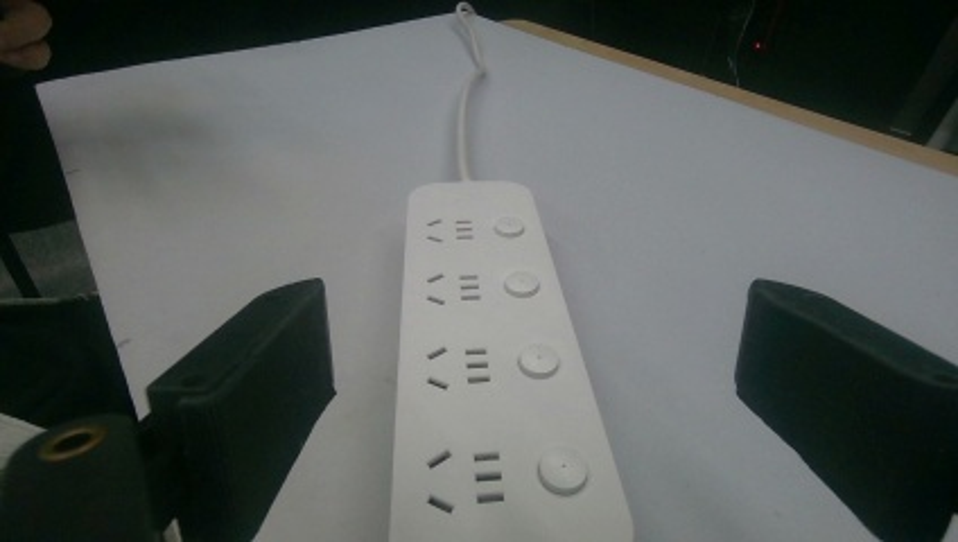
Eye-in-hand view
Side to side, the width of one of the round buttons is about 0.5 inches.
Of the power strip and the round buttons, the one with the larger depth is the power strip.
